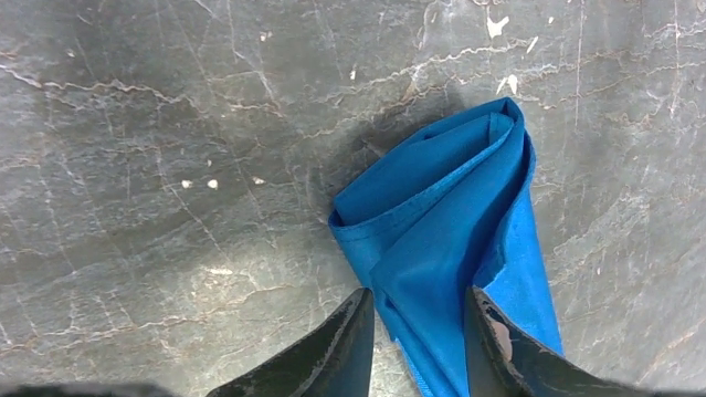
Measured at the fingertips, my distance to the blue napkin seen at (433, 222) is 28 millimetres.
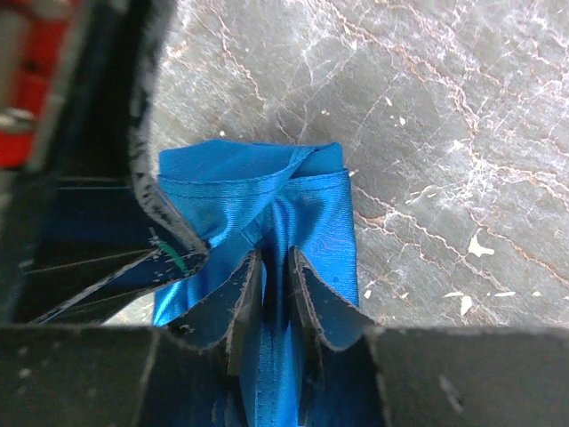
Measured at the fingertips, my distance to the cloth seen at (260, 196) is 28 millimetres.
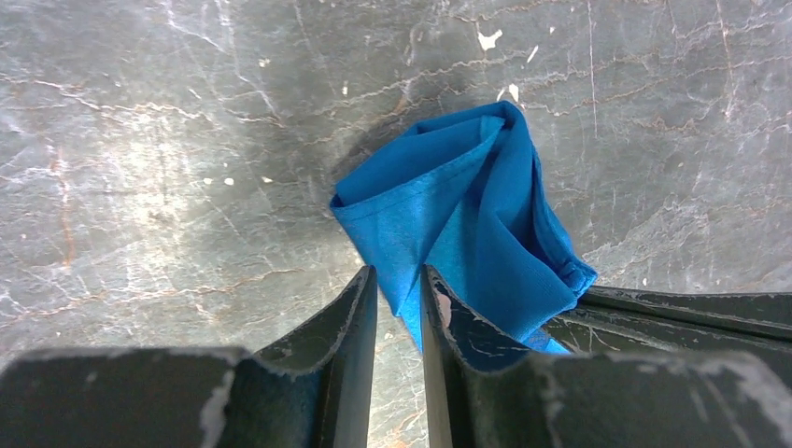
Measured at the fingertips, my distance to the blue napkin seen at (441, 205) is 30 millimetres.
